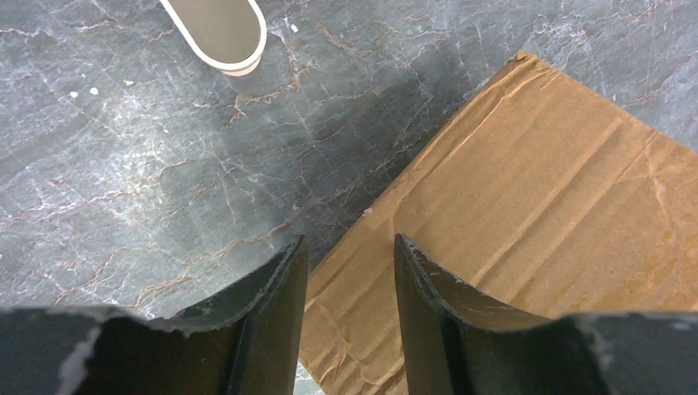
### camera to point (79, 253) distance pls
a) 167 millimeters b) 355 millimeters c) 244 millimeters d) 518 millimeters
a

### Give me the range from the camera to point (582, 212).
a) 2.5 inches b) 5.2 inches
b

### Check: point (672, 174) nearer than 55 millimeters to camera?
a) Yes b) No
b

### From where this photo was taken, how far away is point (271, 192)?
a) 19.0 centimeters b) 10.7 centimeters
a

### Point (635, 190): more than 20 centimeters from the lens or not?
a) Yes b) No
b

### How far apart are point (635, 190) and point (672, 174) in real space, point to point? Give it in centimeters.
1.4 centimeters

